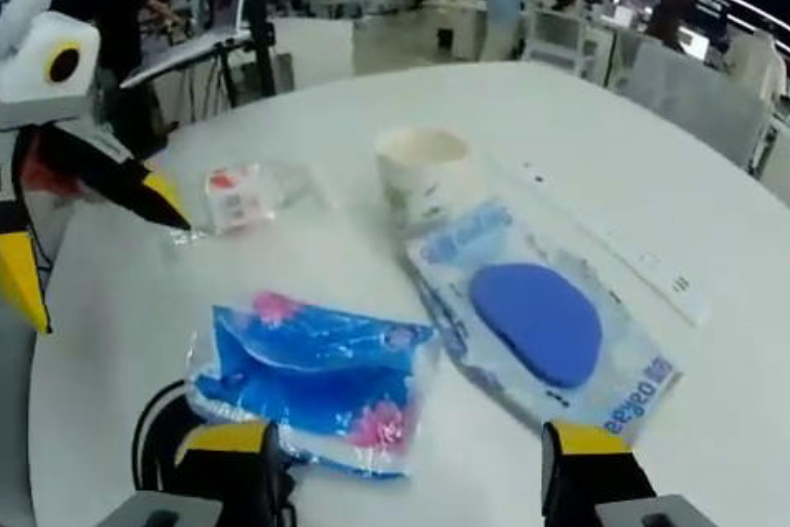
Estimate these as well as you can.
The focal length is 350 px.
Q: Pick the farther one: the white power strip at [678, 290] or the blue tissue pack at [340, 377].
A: The white power strip is the more distant one.
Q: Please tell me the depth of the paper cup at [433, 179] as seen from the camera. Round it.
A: Maybe 25 centimeters.
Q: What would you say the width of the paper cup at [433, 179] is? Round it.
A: Approximately 7 centimeters.
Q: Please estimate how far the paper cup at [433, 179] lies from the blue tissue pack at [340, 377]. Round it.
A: That's roughly 15 centimeters.
